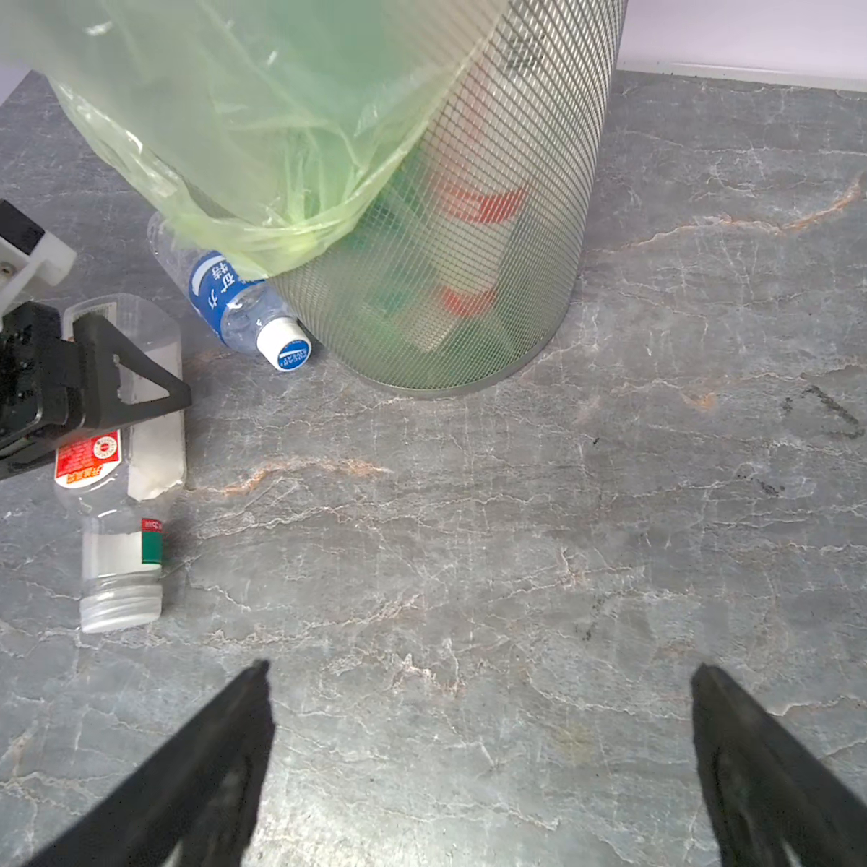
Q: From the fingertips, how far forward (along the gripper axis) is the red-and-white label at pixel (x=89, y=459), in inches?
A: Roughly 7.3 inches
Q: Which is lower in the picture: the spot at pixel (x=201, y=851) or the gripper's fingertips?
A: The spot at pixel (x=201, y=851)
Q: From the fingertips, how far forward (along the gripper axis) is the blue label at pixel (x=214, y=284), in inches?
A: Roughly 10.9 inches
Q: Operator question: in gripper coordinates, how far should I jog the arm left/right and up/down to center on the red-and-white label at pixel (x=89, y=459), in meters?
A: Left: 0.236 meters / down: 0.060 meters
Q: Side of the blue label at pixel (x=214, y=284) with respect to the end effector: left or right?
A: Left
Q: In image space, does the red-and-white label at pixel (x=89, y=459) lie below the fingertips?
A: No
